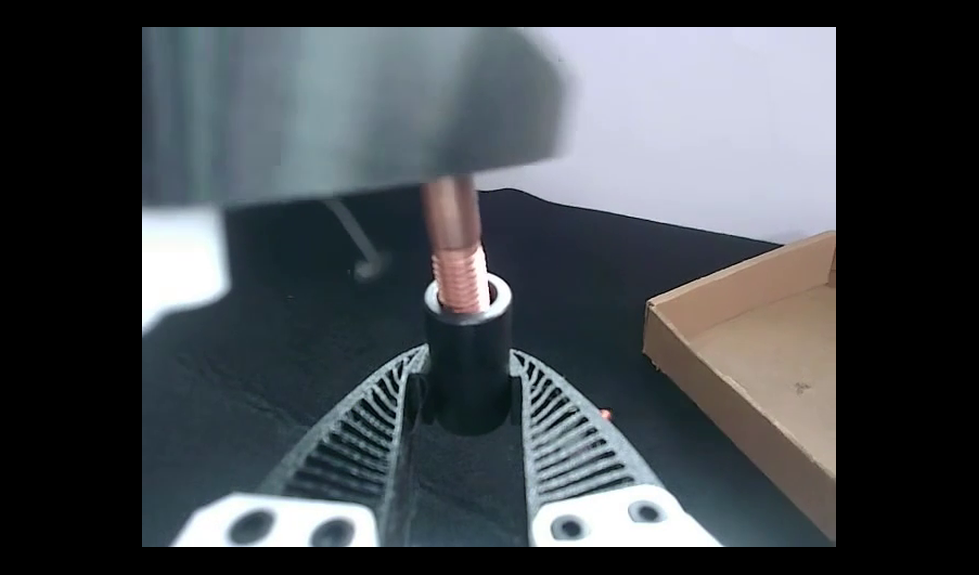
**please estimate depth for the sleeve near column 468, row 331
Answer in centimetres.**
It's 11 centimeters away.

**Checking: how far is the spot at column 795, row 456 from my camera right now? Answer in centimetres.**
Around 23 centimeters.

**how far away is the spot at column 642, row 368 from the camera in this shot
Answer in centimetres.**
33 centimeters from the camera.

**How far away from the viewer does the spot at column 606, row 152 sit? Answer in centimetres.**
Around 43 centimeters.

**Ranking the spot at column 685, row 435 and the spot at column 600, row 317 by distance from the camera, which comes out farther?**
The spot at column 600, row 317, I'd say.

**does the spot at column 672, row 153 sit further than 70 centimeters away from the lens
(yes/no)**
No

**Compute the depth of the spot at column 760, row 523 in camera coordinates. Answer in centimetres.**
Around 24 centimeters.

